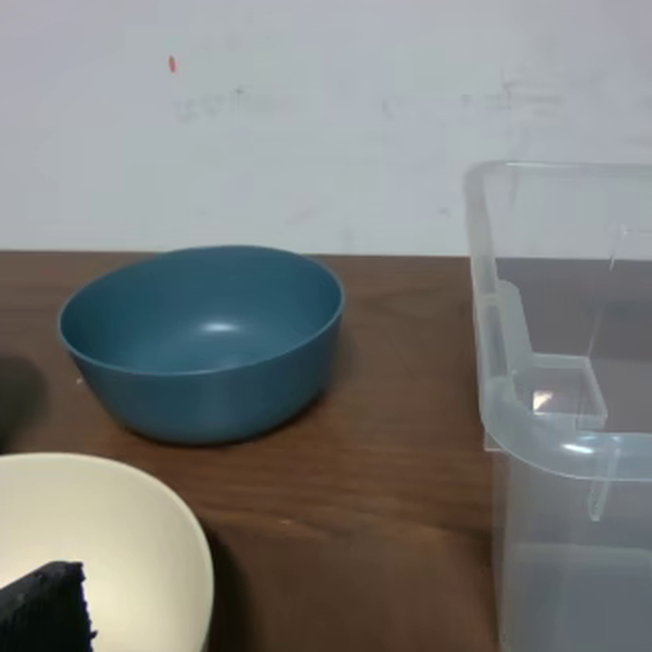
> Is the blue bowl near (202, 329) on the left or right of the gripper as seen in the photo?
left
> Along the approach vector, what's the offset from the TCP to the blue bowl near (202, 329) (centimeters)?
36.4
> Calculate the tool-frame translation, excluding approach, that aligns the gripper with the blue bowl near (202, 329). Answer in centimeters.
left 13.3, down 11.5
